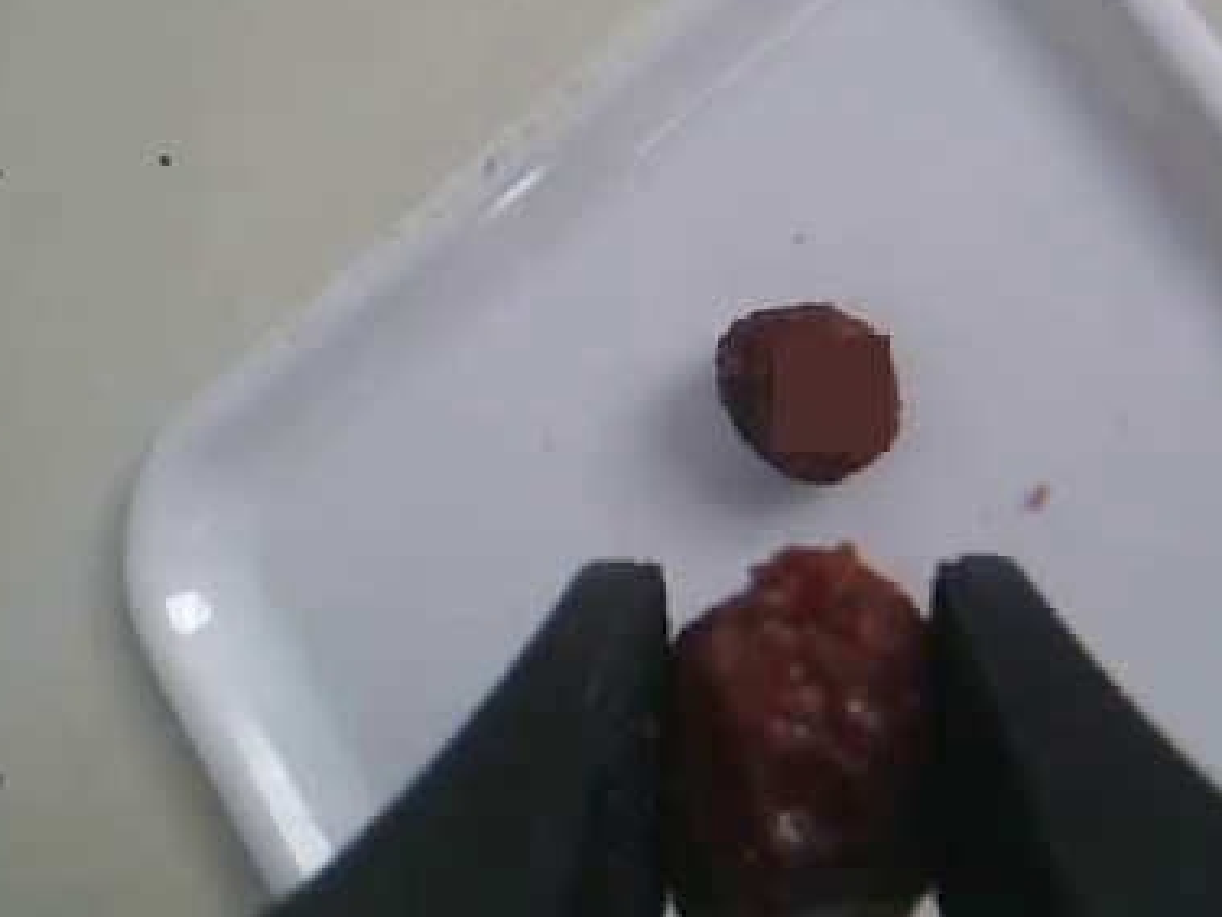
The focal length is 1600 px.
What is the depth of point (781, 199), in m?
0.239
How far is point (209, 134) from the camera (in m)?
0.279
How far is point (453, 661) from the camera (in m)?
0.259
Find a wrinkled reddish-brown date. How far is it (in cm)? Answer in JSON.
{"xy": [801, 677], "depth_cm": 10.3}
